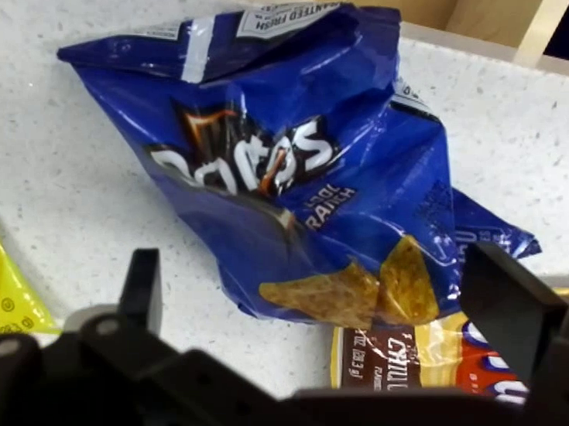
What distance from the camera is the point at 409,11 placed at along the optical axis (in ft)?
1.189

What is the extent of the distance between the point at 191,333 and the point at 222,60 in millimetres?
148

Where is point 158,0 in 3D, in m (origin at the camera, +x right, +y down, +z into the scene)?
(-0.046, -0.077, 0.201)

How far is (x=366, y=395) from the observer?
10.1 centimetres

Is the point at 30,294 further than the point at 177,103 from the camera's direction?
Yes

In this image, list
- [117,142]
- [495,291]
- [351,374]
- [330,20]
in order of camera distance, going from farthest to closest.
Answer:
1. [351,374]
2. [117,142]
3. [330,20]
4. [495,291]

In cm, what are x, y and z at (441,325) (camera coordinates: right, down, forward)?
(7.1, 5.2, 27.6)

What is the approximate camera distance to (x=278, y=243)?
0.640ft

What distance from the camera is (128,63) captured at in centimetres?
19.3

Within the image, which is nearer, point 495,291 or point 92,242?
point 495,291

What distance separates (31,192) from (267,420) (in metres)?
0.191

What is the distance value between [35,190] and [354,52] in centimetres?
14.7

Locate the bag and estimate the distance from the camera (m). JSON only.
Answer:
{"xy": [294, 165], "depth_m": 0.190}

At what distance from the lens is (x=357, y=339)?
0.269 meters

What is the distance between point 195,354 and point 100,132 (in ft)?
0.497

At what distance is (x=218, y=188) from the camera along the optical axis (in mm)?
191

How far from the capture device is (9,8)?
197 millimetres

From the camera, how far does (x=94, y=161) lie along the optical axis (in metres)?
0.231
